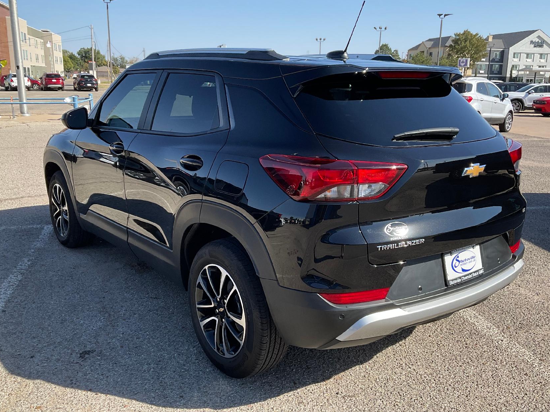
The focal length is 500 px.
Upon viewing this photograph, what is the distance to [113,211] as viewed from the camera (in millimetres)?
3924

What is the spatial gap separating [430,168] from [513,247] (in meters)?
0.98

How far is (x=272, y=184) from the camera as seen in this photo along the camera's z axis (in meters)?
2.42

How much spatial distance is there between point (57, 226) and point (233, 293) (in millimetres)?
3132

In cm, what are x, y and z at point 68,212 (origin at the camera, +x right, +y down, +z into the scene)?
(-198, 7, 481)

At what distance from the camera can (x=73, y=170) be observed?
453cm

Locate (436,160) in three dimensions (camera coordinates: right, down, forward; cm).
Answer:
(80, -22, 246)

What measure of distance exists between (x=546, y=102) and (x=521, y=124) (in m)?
6.53

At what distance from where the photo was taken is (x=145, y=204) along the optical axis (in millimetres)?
3457

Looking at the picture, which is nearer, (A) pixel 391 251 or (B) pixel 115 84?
(A) pixel 391 251

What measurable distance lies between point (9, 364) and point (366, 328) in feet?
7.20

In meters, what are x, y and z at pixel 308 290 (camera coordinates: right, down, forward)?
(0.16, 0.40, 2.34)

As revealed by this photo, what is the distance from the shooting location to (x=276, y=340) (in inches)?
104

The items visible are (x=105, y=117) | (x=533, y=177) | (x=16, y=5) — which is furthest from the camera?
(x=16, y=5)

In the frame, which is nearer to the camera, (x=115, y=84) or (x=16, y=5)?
(x=115, y=84)

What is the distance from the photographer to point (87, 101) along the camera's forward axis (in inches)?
1014

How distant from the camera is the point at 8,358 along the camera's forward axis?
10.2ft

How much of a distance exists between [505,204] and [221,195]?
1.62 metres

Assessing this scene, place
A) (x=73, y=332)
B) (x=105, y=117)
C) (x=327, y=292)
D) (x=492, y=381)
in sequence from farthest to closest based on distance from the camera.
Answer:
(x=105, y=117) > (x=73, y=332) > (x=492, y=381) > (x=327, y=292)

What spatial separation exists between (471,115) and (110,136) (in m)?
2.63

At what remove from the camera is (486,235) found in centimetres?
272

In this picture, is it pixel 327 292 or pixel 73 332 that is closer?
pixel 327 292

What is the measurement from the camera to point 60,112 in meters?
23.8
